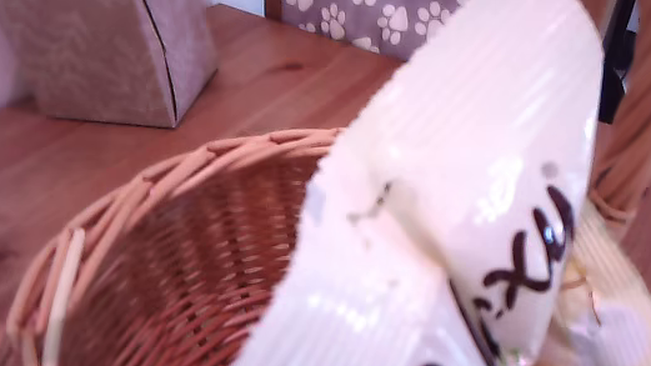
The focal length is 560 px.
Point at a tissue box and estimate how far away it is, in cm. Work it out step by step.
Location: (104, 23)
Edges: (9, 37), (210, 37)
Size in the image = 210 - 9 = 201 px
Actual size ~ 14.6 cm
Depth = focal length * actual size / size in the image = 560 * 14.6 / 201 = 40.7 cm
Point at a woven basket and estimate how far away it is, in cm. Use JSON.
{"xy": [189, 256], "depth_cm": 22.6}
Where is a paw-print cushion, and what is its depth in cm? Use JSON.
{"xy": [381, 0], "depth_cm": 51.4}
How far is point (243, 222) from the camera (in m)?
0.238
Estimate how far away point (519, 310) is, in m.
0.088
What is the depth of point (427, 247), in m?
0.082
